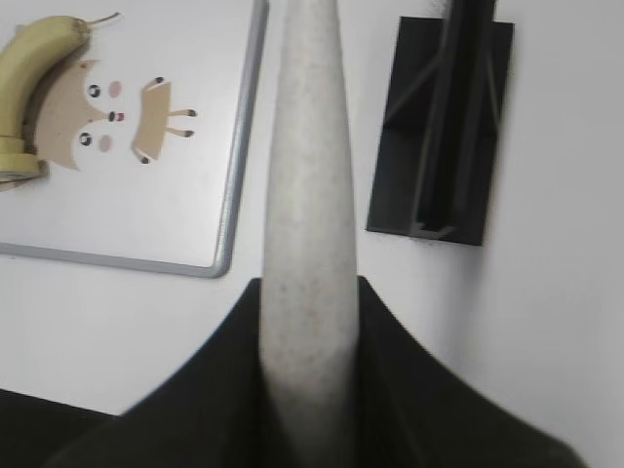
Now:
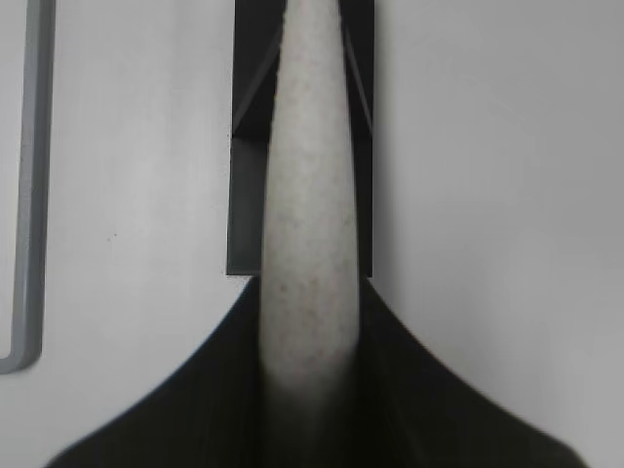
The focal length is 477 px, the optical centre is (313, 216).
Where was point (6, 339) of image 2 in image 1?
[210, 255]
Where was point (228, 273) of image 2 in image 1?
[367, 229]
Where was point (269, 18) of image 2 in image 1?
[423, 36]
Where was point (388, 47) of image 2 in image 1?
[521, 62]
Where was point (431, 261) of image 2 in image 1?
[538, 243]
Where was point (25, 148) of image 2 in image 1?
[237, 124]
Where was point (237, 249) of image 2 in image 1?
[377, 212]
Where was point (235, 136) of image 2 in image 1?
[386, 128]
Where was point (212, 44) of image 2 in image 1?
[375, 55]
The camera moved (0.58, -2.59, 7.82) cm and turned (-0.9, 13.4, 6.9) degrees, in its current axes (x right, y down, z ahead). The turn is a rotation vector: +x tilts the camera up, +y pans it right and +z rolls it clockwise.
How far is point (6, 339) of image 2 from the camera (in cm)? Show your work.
In image 1: (210, 255)
Lens distortion: small
With the camera's turn undone = (210, 255) rotated by (0.9, -13.4, -6.9) degrees = (91, 271)
Parallax in x = 91 - 6 = 85 px
Pixels from centre = 91 - 313 = -222 px
Depth = (focal length · move right - pixels from centre · move ahead) / parallax = (477 · 0.58 - (-222) · 7.82) / 85 = (276.66 - (-1736.04)) / 85 = 2012.7 / 85 = 23.7 cm
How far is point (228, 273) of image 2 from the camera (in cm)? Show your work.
In image 1: (367, 229)
Lens distortion: small
With the camera's turn undone = (367, 229) rotated by (0.9, -13.4, -6.9) degrees = (256, 222)
Parallax in y = 222 - 273 = -51 px
Pixels from centre = 222 - 216 = 6 px
Depth = (focal length · move down - pixels from centre · move ahead) / parallax = (477 · (-2.59) - 6 · 7.82) / (-51) = (-1235.43 - 46.92) / (-51) = -1282.35 / (-51) = 25.1 cm
